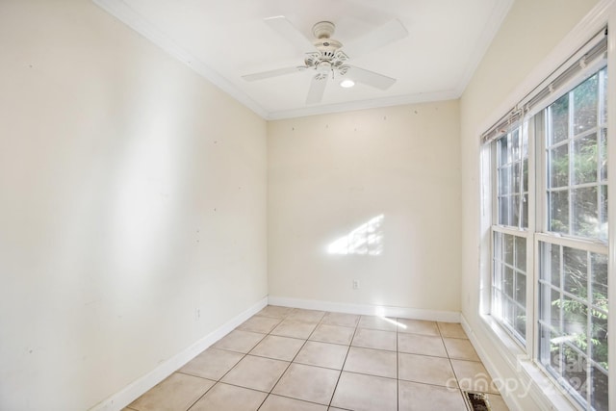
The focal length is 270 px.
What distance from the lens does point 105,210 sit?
1714 mm

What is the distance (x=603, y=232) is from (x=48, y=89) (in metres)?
2.74

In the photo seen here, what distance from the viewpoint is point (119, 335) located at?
1794 millimetres

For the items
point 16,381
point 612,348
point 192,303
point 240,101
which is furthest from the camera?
point 240,101

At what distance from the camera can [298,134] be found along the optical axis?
3721 mm

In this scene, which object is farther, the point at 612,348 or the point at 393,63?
the point at 393,63

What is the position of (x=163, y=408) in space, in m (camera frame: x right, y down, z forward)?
(-0.97, 1.36, 1.80)

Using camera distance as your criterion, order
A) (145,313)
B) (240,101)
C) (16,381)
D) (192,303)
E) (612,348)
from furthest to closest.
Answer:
1. (240,101)
2. (192,303)
3. (145,313)
4. (16,381)
5. (612,348)

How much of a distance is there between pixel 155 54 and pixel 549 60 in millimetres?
2512

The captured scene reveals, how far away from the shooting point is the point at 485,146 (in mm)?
2428

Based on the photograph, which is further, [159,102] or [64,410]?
[159,102]

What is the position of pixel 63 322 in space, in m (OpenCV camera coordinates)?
(-1.35, 0.65, 1.49)

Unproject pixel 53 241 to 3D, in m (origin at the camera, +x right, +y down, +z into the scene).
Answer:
(-1.38, 0.19, 1.46)

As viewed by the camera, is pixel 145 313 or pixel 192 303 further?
pixel 192 303

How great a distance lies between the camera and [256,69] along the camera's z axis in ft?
8.57

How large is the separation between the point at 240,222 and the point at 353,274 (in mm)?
1573

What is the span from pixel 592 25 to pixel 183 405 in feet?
9.58

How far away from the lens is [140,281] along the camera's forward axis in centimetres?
194

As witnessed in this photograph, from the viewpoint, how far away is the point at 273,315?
3.43 metres

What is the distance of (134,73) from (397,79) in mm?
2383

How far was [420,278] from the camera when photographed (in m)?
3.24

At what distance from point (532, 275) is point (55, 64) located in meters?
2.96

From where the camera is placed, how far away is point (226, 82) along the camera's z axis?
284cm
